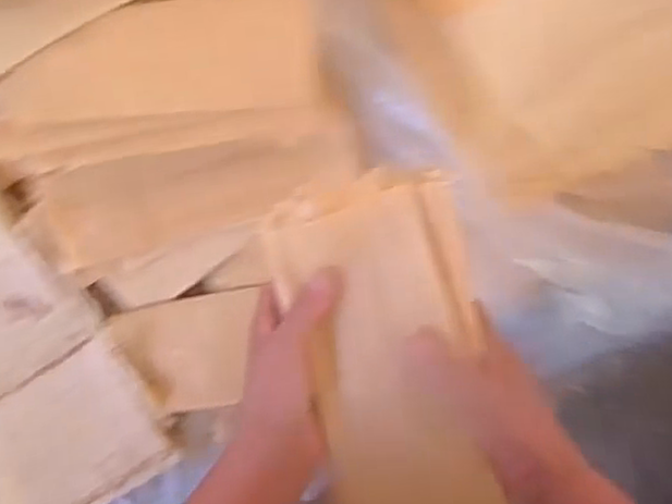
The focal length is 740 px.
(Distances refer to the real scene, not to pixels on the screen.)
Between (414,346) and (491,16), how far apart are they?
44.6 centimetres

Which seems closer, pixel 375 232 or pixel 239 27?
pixel 375 232

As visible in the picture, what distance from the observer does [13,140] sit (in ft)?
2.116

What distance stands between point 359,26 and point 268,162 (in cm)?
15.2

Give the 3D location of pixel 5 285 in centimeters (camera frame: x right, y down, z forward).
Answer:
(-35.3, 3.6, 75.2)

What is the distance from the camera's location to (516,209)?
807 mm

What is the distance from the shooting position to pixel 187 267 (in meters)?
0.747

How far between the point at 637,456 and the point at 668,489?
6.6 centimetres

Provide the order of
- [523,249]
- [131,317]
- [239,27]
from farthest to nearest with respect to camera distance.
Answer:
[523,249]
[131,317]
[239,27]

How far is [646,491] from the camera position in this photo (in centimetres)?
129.4

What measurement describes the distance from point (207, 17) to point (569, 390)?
2.963ft

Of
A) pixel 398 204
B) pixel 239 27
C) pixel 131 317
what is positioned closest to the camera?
pixel 398 204

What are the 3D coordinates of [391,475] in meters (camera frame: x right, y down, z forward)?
(0.035, 0.153, 0.527)

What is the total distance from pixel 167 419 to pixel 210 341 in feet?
0.299

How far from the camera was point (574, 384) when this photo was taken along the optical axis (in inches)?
50.23

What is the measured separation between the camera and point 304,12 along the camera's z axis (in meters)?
0.657

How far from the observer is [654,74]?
0.806 meters

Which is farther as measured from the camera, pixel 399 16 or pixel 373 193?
pixel 399 16

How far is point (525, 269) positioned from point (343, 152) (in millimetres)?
236

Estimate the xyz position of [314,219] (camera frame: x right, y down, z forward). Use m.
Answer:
(-0.016, -0.022, 0.487)

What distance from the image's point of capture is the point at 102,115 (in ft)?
2.160

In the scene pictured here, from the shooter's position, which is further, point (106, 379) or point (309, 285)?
point (106, 379)

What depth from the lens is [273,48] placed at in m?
0.664
